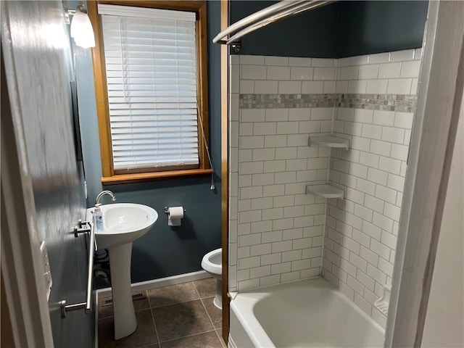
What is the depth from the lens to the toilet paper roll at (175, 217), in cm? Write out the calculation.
Edges: (175, 206), (175, 226)
Actual span across the line of sight ≈ 16.9 cm
Span in the image = 226 − 206 = 20 px
Focal length ≈ 330 px
Depth = focal length × actual span ÷ span in the image = 330 × 16.9 ÷ 20 = 278.8 cm
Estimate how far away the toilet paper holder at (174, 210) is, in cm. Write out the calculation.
Edges: (164, 211), (185, 211)
Actual span across the line of sight ≈ 18.2 cm
Span in the image = 185 − 164 = 21 px
Depth = focal length × actual span ÷ span in the image = 330 × 18.2 ÷ 21 = 286.0 cm
